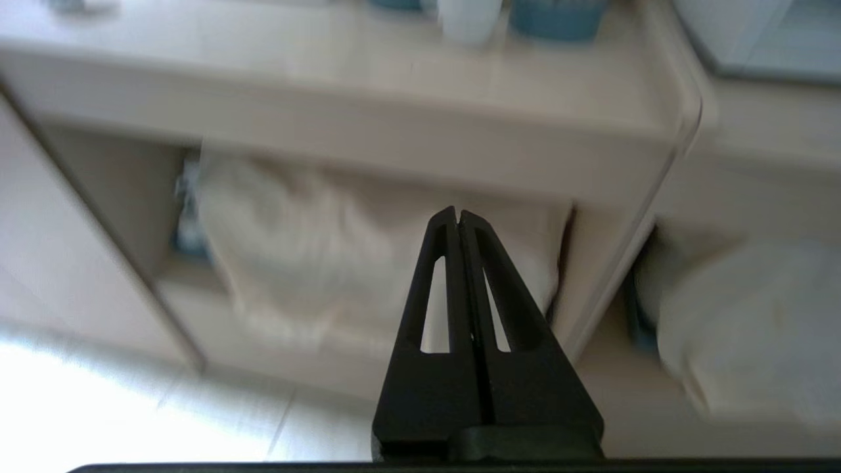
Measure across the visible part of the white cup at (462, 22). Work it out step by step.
Real size ≈ 6.5 cm
Endpoints: (441, 22), (496, 22)
Apparent size = 496 − 441 = 55 px
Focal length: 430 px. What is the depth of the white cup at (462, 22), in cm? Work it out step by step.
Distance = focal length × real size ÷ apparent size = 430 × 6.5 ÷ 55 = 50.8 cm
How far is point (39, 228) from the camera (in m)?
0.78
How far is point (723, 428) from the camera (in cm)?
77.6
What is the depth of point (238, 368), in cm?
110.2
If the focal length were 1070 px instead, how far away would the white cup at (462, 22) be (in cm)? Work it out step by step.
Distance = focal length × real size ÷ apparent size = 1070 × 6.5 ÷ 55 = 126.5 cm
